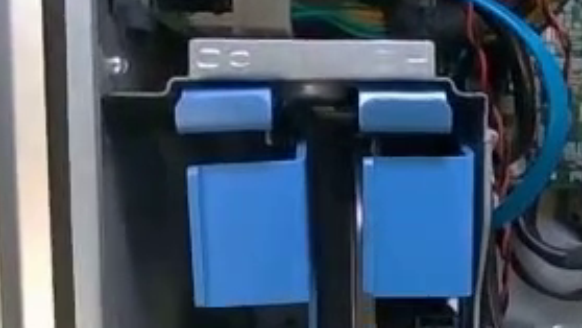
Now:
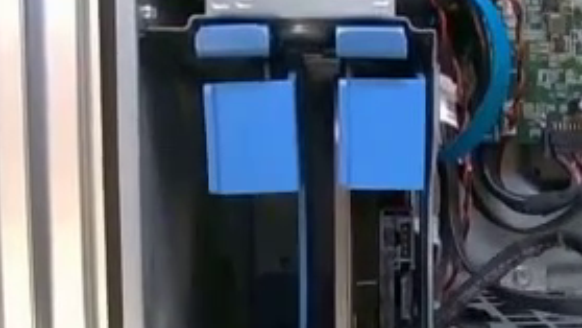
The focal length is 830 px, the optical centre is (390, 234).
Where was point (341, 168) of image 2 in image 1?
[364, 266]
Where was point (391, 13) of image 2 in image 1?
[429, 73]
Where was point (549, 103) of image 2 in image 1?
out of view
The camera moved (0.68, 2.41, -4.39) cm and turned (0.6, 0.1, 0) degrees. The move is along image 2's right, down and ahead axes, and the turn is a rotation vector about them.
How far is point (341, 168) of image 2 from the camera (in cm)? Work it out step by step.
Same point in image 1: (364, 266)
Lens distortion: small
With the camera's turn undone = (364, 266) rotated by (-0.6, -0.1, 0) degrees = (363, 275)
Shift in y = 275 - 168 = 107 px
Pixels from centre = 275 - 234 = 41 px
Depth = (focal length · move down - pixels from centre · move ahead) / shift = (830 · 2.41 - 41 · (-4.39)) / 107 = (2000.3 - (-179.99)) / 107 = 2180.29 / 107 = 20.4 cm
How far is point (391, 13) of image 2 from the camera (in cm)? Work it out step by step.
Same point in image 1: (429, 73)
Lens distortion: small
With the camera's turn undone = (429, 73) rotated by (-0.6, -0.1, 0) degrees = (427, 82)
Shift in y = 82 - 13 = 69 px
Pixels from centre = 82 - 234 = -152 px
Depth = (focal length · move down - pixels from centre · move ahead) / shift = (830 · 2.41 - (-152) · (-4.39)) / 69 = (2000.3 - 667.28) / 69 = 1333.02 / 69 = 19.3 cm
